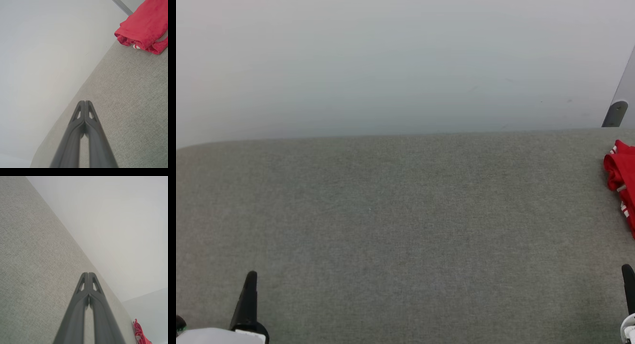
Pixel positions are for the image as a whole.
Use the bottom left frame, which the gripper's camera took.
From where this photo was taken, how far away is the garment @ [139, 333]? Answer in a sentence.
In this image, the depth of the garment @ [139, 333] is roughly 53.1 cm.
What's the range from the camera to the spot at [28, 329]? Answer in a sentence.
Relative to the camera, the spot at [28, 329] sits at a depth of 16.9 cm.
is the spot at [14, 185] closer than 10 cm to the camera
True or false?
False.
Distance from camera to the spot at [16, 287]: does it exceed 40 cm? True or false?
False.
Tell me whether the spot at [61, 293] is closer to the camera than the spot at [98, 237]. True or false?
True.
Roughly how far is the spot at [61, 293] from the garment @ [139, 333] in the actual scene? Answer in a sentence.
The distance from the spot at [61, 293] to the garment @ [139, 333] is 50.9 cm.
